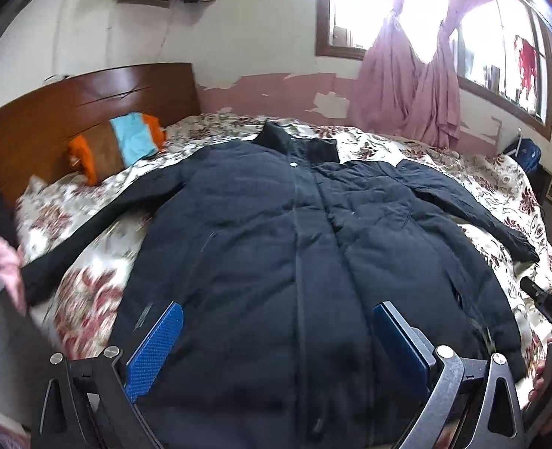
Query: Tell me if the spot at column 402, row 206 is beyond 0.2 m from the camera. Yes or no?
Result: yes
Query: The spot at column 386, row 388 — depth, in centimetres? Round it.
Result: 13
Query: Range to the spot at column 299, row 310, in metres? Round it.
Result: 0.19
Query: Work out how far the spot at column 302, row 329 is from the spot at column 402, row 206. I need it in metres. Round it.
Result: 0.32
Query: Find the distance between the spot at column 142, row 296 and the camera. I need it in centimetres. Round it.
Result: 24
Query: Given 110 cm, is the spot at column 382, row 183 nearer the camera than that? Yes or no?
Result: yes
